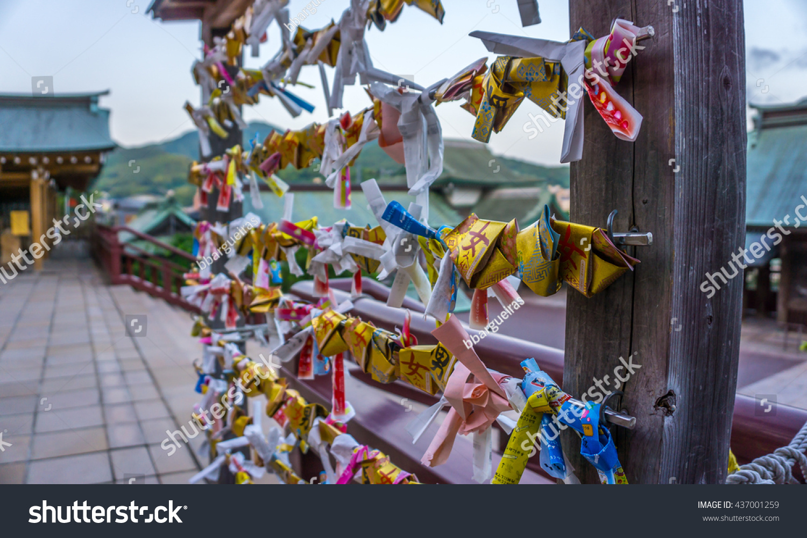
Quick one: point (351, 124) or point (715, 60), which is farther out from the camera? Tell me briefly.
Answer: Point (351, 124), I'd say.
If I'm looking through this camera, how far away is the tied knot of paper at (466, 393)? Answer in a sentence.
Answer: It's roughly 46.1 centimetres from the lens.
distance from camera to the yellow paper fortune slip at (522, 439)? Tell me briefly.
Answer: Approximately 44.0 centimetres.
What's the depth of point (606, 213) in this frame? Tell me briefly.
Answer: 42.1 centimetres.
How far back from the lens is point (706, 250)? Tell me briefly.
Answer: Somewhere near 41.0 centimetres.
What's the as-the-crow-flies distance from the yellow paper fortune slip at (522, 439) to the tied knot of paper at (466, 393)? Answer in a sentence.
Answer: It comes to 5.6 centimetres.
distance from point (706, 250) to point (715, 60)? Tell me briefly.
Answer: Straight line: 13.8 centimetres.
